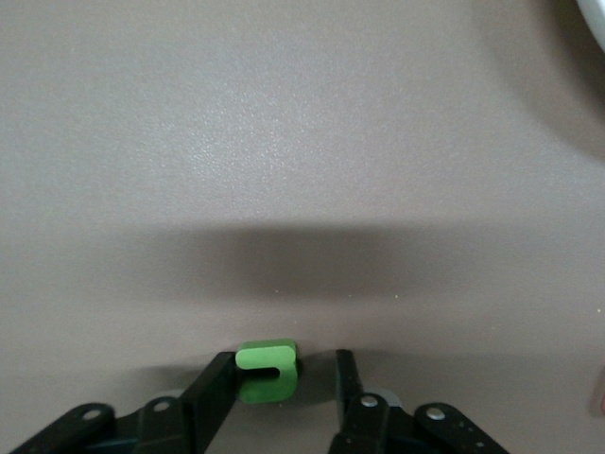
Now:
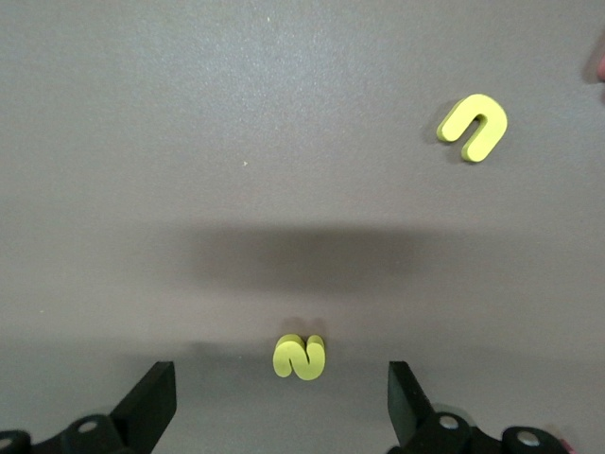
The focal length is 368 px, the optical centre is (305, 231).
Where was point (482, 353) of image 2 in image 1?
out of view
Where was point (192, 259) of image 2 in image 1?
out of view
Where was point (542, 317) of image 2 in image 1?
out of view
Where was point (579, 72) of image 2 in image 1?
[586, 412]
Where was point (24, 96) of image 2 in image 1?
out of view
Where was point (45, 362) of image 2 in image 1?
out of view
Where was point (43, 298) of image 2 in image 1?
out of view
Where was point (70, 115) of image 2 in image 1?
out of view
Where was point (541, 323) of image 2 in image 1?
out of view
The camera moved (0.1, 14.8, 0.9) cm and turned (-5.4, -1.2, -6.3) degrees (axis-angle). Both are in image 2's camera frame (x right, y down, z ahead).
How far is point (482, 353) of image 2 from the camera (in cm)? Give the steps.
Same point in image 1: out of view, so can't triangulate
Depth ≈ 18.1 cm
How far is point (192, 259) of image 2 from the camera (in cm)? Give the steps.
Same point in image 1: out of view, so can't triangulate
Depth ≈ 17.1 cm
